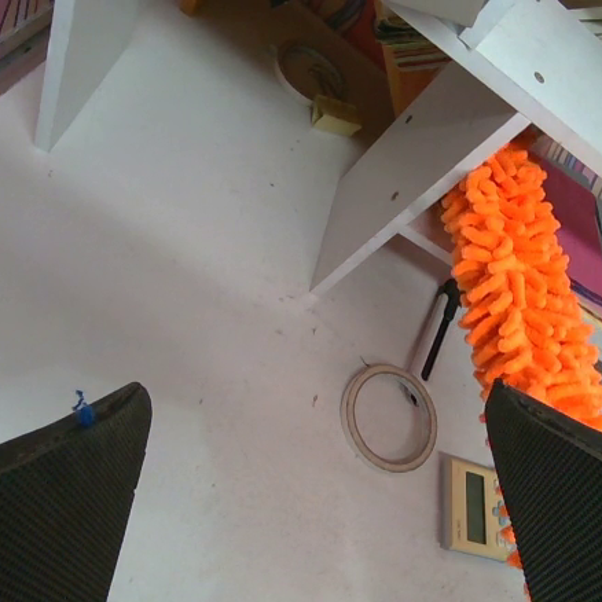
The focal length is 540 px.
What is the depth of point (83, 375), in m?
0.357
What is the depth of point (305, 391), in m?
0.444
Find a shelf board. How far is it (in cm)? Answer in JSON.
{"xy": [433, 151], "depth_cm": 38.8}
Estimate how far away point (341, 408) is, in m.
0.452
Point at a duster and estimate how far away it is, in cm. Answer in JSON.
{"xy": [522, 289], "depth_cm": 32.0}
